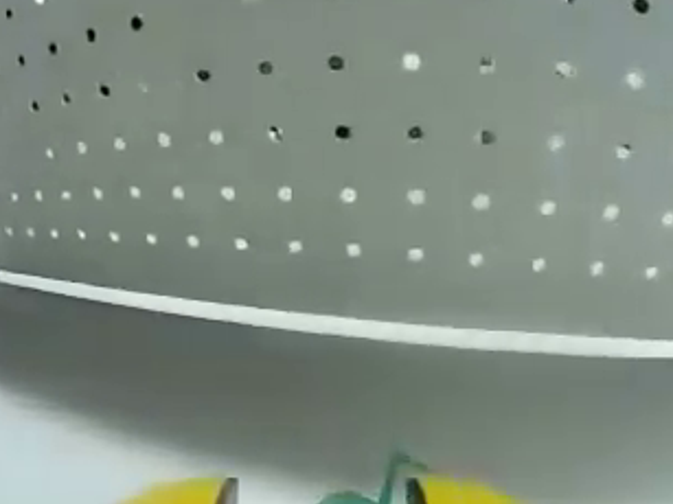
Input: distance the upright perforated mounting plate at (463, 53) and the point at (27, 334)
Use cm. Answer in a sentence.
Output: The vector from the upright perforated mounting plate at (463, 53) to the point at (27, 334) has a length of 28.4cm.
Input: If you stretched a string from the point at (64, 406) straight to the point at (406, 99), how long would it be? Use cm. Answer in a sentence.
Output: The point at (406, 99) lies at a distance from the point at (64, 406) of about 21.1cm.
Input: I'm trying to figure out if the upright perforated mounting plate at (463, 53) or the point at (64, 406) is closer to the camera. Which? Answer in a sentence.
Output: Of the upright perforated mounting plate at (463, 53) and the point at (64, 406), the shallower in depth is the upright perforated mounting plate at (463, 53).
